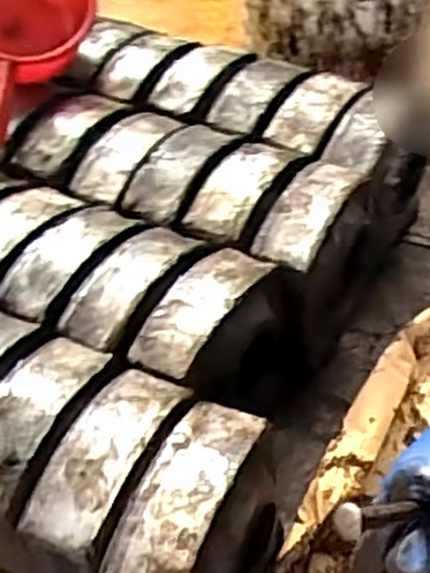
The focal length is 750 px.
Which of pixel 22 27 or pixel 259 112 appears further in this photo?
pixel 22 27

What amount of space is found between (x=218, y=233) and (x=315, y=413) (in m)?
0.206

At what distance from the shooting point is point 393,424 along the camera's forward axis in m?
0.720

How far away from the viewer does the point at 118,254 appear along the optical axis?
67.3 cm

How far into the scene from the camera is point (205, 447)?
527 mm

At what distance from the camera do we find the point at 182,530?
484 millimetres

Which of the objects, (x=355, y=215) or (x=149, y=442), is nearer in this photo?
(x=149, y=442)

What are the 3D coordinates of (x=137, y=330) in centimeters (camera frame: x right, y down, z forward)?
(-6.4, 3.7, 62.9)

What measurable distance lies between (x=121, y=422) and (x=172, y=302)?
124 millimetres

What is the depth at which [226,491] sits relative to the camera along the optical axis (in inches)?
19.62

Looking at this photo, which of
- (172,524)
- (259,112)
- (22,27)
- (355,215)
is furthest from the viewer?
(22,27)

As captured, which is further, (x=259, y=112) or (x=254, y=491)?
(x=259, y=112)

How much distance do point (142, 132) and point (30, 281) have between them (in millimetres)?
223

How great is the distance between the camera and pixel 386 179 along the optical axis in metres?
0.783

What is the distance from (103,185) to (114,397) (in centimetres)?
27.3

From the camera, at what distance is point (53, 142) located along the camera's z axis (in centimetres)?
80.6

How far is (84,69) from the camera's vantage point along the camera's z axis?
0.934 m

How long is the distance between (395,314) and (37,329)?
0.395 metres

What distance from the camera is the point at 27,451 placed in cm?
53.7

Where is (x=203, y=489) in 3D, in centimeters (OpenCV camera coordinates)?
(-0.8, 13.7, 50.1)

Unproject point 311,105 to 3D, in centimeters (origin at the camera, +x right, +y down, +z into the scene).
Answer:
(10.3, -18.9, 80.8)

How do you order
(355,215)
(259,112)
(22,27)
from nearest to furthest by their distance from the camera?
(355,215), (259,112), (22,27)

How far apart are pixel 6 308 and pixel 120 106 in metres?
0.299
